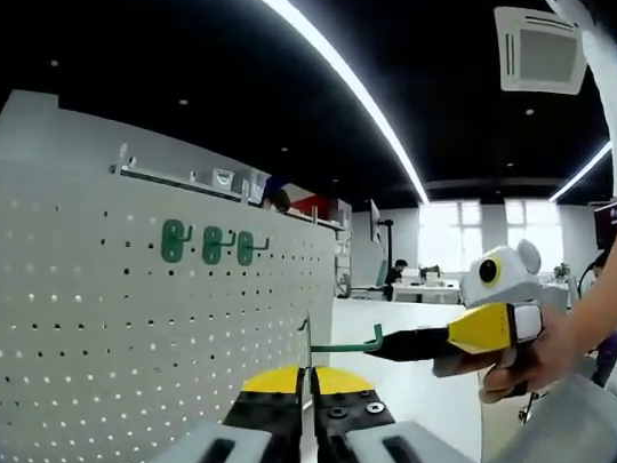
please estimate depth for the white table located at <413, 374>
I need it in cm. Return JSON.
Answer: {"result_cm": 53.3}
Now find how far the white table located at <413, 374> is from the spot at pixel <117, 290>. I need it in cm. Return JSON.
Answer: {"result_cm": 68.3}
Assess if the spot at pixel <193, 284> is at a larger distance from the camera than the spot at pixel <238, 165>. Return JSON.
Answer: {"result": false}
